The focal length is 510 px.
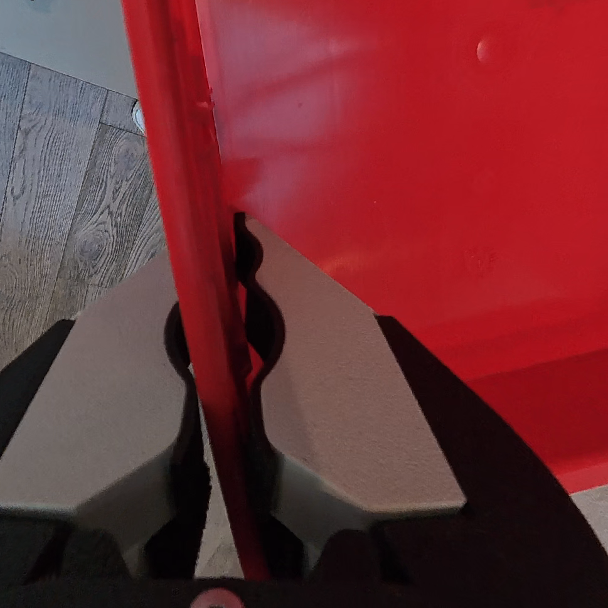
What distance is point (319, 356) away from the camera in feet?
0.293

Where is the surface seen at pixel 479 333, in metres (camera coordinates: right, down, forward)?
(0.067, 0.010, 0.215)

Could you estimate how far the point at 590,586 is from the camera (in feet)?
0.210

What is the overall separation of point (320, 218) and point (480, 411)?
0.347 feet

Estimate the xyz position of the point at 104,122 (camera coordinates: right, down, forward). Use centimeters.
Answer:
(-46.7, -42.4, 109.0)

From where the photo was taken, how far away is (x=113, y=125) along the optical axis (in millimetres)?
1099

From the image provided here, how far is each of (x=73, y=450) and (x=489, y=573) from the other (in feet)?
0.178

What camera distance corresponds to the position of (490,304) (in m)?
0.210

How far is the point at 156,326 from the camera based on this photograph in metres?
0.092

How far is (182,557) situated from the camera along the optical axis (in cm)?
14.1

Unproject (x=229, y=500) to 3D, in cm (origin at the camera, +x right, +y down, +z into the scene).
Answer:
(-1.6, 3.9, 10.4)

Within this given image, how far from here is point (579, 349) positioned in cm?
23.2

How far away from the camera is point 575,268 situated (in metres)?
0.214

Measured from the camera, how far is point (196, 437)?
0.077 m
